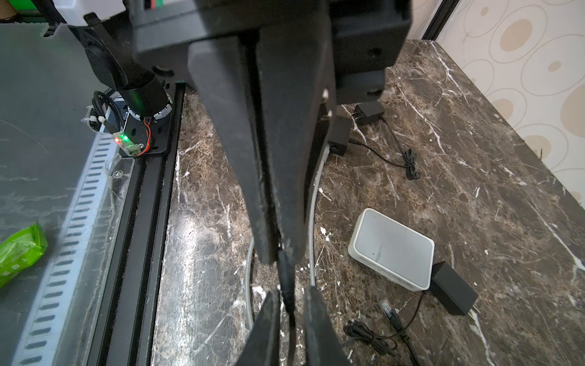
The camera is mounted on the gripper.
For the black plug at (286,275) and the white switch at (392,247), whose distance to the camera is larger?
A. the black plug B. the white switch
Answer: B
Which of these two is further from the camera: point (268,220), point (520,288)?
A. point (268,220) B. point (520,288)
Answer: B
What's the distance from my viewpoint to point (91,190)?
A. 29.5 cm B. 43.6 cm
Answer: A
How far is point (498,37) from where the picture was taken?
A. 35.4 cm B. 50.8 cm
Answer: B
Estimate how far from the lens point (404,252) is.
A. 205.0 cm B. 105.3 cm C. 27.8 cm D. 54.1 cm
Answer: C
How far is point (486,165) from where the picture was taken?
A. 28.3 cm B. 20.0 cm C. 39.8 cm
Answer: C
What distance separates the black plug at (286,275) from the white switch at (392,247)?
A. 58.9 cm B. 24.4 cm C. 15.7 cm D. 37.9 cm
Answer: B
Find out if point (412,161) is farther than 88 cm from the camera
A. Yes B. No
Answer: B
